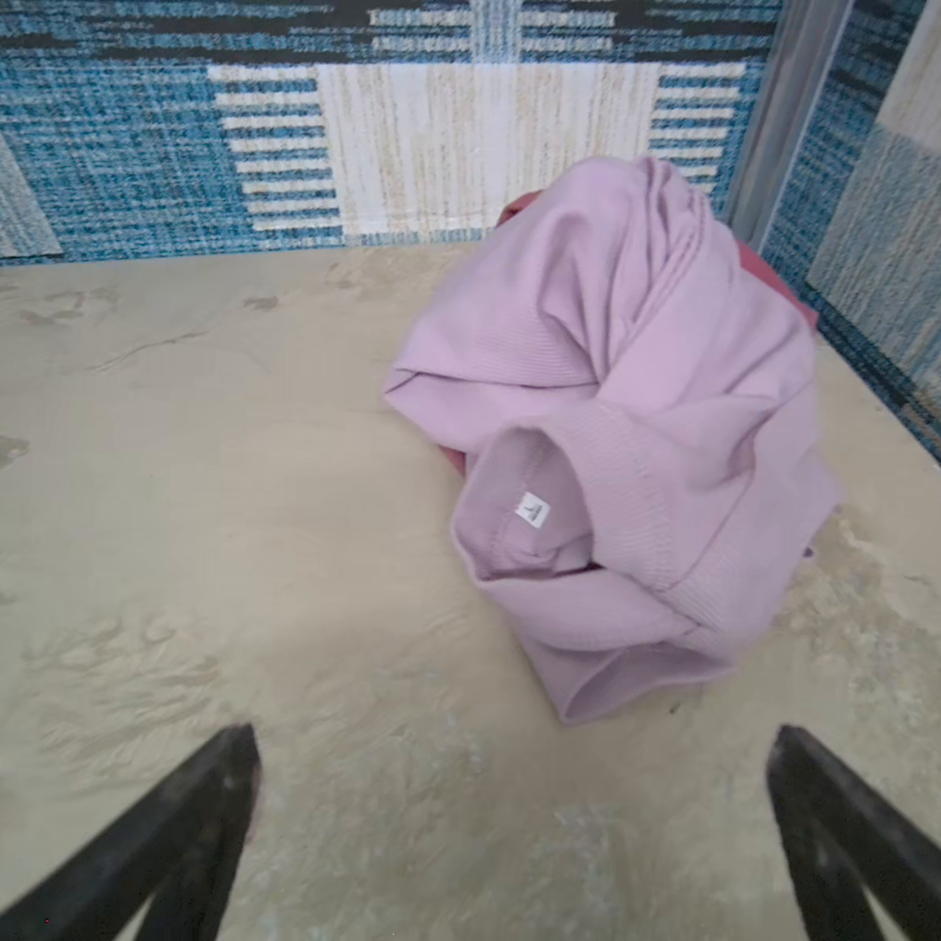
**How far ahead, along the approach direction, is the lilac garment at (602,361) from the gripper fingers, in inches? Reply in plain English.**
The lilac garment at (602,361) lies ahead of the gripper tips, along the gripper axis, by 5.6 in.

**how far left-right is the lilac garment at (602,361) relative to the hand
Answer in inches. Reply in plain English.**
The side offset from the fingertips to the lilac garment at (602,361) works out to 1.5 in right.

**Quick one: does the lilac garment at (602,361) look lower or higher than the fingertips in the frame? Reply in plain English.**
The lilac garment at (602,361) is higher in the frame.

